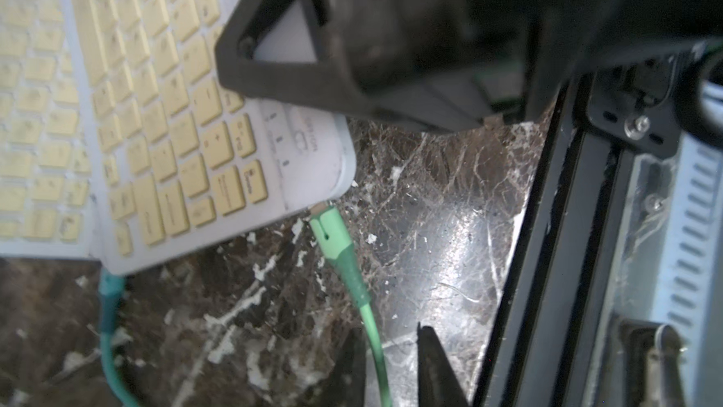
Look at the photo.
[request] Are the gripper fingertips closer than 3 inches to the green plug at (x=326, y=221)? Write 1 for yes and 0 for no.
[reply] 1
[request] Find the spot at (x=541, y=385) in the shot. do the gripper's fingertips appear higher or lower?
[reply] higher
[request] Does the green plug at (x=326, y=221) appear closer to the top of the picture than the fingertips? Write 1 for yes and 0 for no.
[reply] 1
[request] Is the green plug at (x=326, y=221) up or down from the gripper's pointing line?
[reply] up
